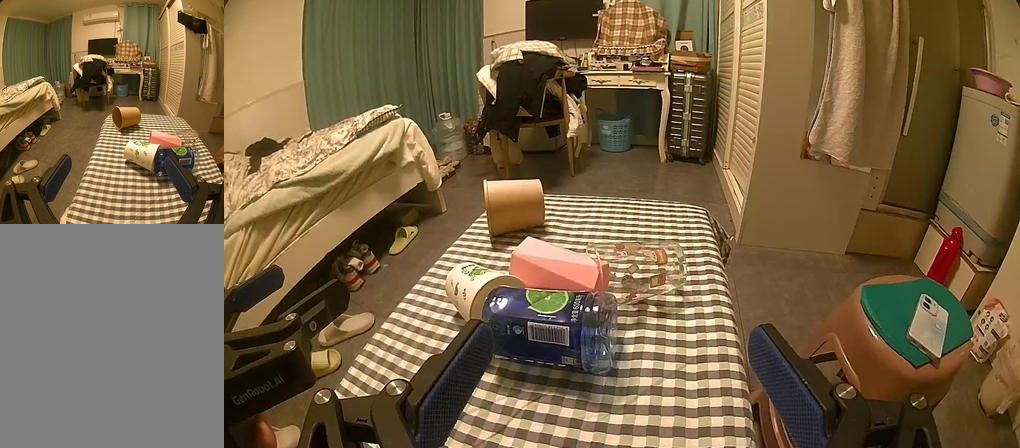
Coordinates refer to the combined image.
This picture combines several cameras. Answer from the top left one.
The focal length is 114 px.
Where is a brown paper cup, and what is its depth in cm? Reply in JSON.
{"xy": [126, 117], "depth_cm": 40.4}
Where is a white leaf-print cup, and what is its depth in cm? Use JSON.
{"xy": [141, 154], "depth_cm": 24.7}
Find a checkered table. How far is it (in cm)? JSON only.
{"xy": [122, 196], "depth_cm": 20.2}
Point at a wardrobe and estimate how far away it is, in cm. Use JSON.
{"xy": [177, 71], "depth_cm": 127.0}
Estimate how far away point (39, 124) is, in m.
1.423
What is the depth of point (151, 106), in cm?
207.9
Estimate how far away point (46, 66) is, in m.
2.626
